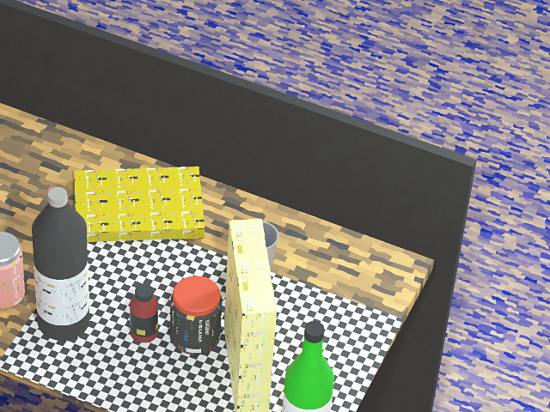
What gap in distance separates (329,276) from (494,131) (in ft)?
5.730

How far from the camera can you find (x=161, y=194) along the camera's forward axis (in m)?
3.453

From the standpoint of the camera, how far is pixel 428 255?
3601 millimetres

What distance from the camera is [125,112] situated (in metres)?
3.697

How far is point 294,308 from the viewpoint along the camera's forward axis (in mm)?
3314

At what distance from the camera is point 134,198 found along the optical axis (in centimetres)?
344.2

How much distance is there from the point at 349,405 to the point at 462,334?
1.398 meters

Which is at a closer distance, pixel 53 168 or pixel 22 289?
pixel 22 289

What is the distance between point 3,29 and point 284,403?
108.1cm

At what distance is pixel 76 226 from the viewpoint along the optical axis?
3076 millimetres

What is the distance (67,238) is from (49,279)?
3.86 inches

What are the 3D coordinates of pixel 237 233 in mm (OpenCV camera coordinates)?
(-59, 43, 3062)

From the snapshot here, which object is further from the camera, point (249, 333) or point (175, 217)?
point (175, 217)

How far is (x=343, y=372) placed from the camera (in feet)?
10.571

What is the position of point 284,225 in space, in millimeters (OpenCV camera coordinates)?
(18, 35, 3449)

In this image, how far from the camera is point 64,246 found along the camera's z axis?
307.2 cm

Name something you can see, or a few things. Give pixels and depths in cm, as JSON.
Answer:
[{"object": "box", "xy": [249, 316], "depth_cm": 295.2}]

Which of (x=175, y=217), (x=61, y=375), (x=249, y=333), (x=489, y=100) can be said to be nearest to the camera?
(x=249, y=333)
